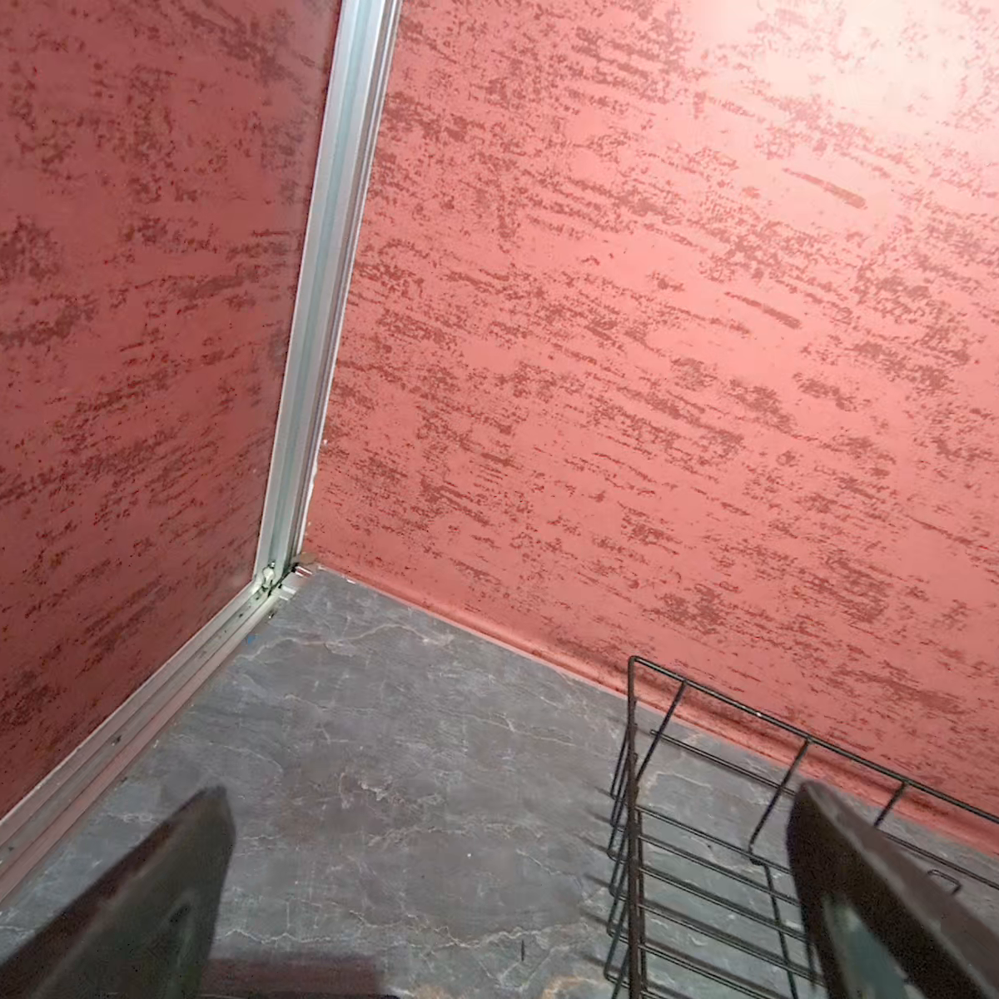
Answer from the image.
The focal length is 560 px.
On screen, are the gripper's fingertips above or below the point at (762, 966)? above
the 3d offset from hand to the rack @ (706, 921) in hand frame right by 6.0 in / down by 14.6 in / forward by 7.1 in
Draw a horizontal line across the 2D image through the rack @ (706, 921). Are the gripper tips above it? yes
